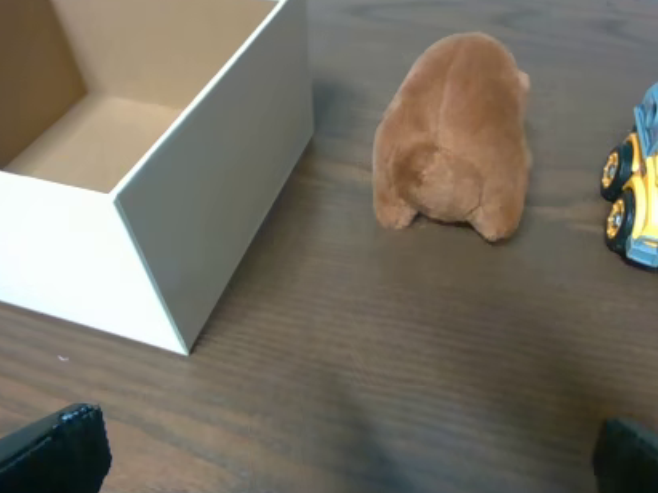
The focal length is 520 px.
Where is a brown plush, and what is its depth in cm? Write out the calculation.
Position in the image: (452, 157)
Endpoints: (443, 220), (468, 34)
Apparent size = √((468 − 443)² + (220 − 34)²) = 188 px
Physical size ≈ 9.6 cm
Distance = focal length × physical size / apparent size = 520 × 9.6 / 188 = 26.6 cm
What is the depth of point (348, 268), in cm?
28.2
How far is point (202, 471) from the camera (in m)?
0.212
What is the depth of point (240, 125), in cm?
23.9
